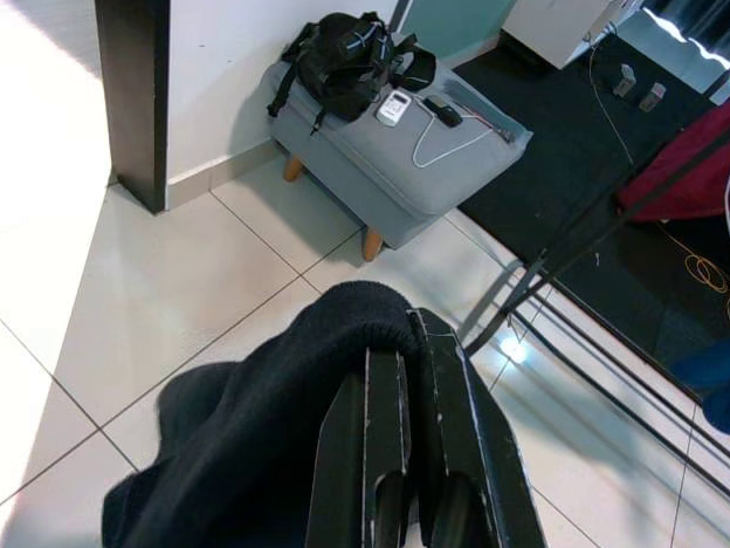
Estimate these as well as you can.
Order the point at (183, 261) and the point at (171, 56) by distance to the camera: which is closest?
the point at (171, 56)
What is the depth value of the point at (704, 485)? A rough figure will do.
approximately 122 centimeters
Checking: how far is the point at (615, 474) from my camera right now? A rough figure will do.
approximately 116 centimeters
What's the length of the vector from the point at (183, 261) to the point at (704, 485)? A rough figure will do.
approximately 141 centimeters
